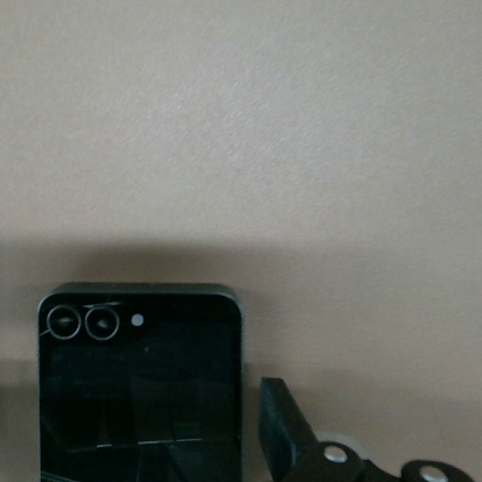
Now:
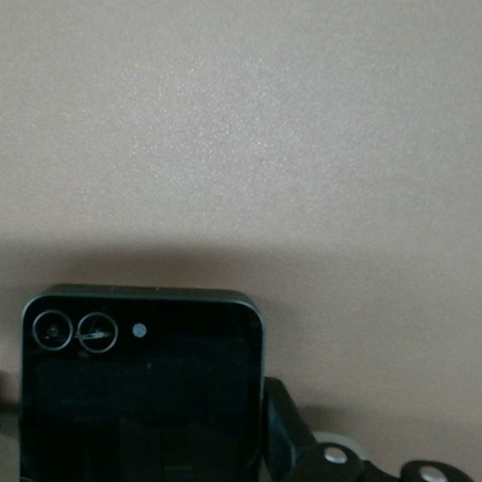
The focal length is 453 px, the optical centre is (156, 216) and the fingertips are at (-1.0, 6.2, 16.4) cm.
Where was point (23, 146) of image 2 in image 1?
[33, 164]
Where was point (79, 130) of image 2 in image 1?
[81, 149]
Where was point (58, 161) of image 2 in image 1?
[63, 176]
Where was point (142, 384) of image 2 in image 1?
[141, 365]
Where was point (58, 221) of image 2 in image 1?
[65, 228]
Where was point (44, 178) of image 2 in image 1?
[52, 191]
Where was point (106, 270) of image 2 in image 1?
[107, 270]
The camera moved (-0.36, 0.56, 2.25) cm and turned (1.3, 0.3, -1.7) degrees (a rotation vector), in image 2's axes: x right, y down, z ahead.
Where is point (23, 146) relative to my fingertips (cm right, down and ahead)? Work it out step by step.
Match in image 1: (33, 164)
Lens distortion: small
With the camera's turn undone = (33, 164) rotated by (-1.3, -0.3, 1.7) degrees = (32, 171)
Disparity in y = 171 − 146 = 25 px
Pixels from centre = 171 − 216 = -45 px
Depth = (focal length × move down − pixels from centre × move ahead) ÷ disparity = (453 × 0.56 − (-45) × 2.25) ÷ 25 = (253.68 − (-101.25)) ÷ 25 = 354.93 ÷ 25 = 14.2 cm
Right of the camera = (x − centre x) × depth ÷ focal length = (23 − 156) × 14.2 ÷ 453 = -4.2 cm
Down from the camera = (y − centre y) × depth ÷ focal length = (146 − 216) × 14.2 ÷ 453 = -2.2 cm
Offset = (right, down, depth) − fingertips = (-4.2, -2.2, 14.2) − (-1.0, 6.2, 16.4) = (-3.2, -8.4, -2.2) cm
Would the fingertips close on that exact spot? no
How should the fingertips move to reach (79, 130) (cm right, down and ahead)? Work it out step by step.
Match in image 1: (81, 149)
Lens distortion: small
With the camera's turn undone = (81, 149) rotated by (-1.3, -0.3, 1.7) degrees = (81, 157)
Disparity in y = 157 − 130 = 27 px
Pixels from centre = 157 − 216 = -59 px
Depth = (focal length × move down − pixels from centre × move ahead) ÷ disparity = (453 × 0.56 − (-59) × 2.25) ÷ 27 = (253.68 − (-132.75)) ÷ 27 = 386.43 ÷ 27 = 14.3 cm
Right of the camera = (x − centre x) × depth ÷ focal length = (79 − 156) × 14.3 ÷ 453 = -2.4 cm
Down from the camera = (y − centre y) × depth ÷ focal length = (130 − 216) × 14.3 ÷ 453 = -2.7 cm
Offset = (right, down, depth) − fingertips = (-2.4, -2.7, 14.3) − (-1.0, 6.2, 16.4) = (-1.4, -8.9, -2.1) cm
Would the fingertips close on that exact spot? no
